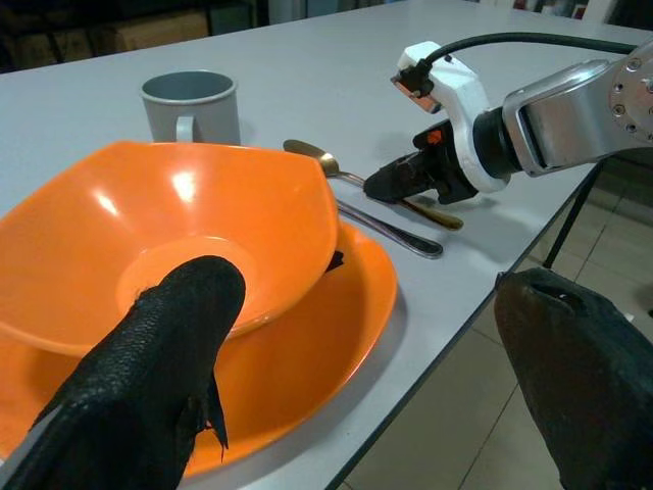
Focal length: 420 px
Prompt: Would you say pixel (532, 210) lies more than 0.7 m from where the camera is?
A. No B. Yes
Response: A. No

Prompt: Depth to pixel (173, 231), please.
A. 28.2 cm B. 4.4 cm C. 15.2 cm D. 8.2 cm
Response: A. 28.2 cm

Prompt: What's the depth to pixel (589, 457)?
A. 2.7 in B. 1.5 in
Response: A. 2.7 in

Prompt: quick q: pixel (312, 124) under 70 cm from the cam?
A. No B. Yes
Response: B. Yes

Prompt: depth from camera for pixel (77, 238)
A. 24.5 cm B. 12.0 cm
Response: A. 24.5 cm

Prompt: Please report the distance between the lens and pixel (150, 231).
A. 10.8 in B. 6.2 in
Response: A. 10.8 in

